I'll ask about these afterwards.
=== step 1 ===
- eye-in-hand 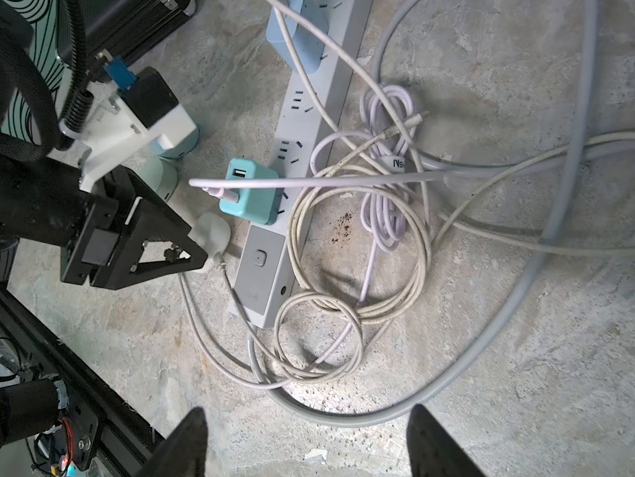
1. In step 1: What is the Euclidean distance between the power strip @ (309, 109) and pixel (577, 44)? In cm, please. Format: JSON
{"value_cm": 18.9}
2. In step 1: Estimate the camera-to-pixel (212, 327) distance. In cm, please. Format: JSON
{"value_cm": 31.6}
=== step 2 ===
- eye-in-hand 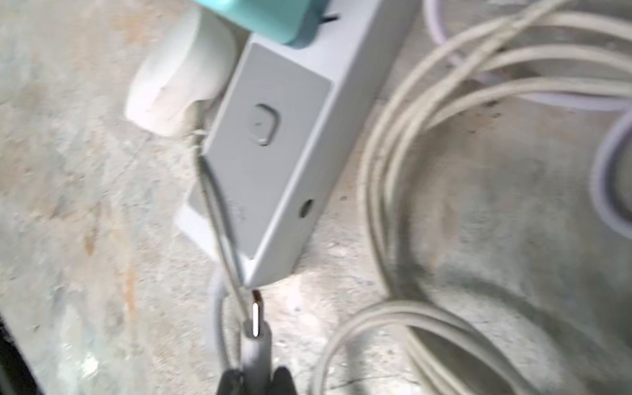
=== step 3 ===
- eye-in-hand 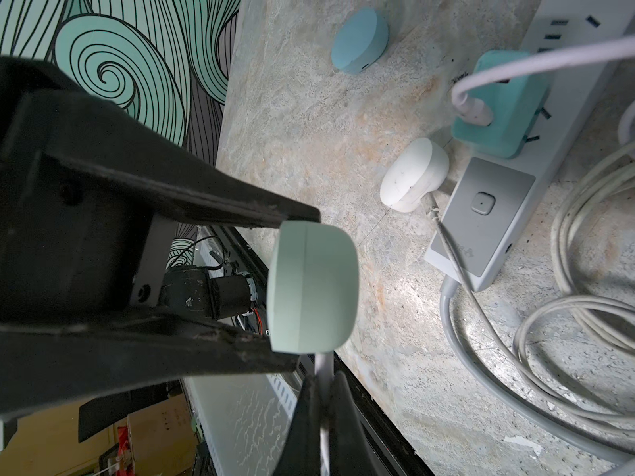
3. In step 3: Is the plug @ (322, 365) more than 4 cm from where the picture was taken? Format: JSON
{"value": true}
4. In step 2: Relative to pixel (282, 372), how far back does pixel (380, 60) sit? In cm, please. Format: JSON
{"value_cm": 6.2}
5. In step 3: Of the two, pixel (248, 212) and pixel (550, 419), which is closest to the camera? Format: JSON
{"value": "pixel (248, 212)"}
